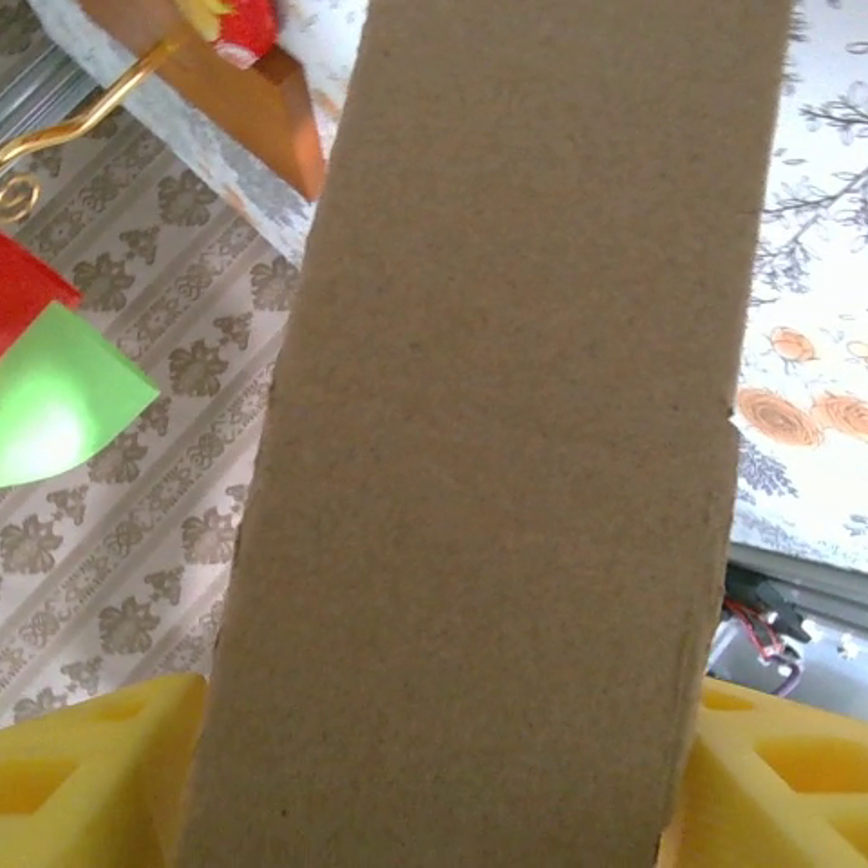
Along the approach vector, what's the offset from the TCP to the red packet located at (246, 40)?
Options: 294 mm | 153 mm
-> 294 mm
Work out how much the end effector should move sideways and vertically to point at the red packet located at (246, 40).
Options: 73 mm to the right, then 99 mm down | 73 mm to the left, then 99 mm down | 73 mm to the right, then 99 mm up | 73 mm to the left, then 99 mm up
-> 73 mm to the left, then 99 mm up
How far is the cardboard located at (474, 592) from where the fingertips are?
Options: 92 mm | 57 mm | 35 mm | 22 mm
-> 35 mm
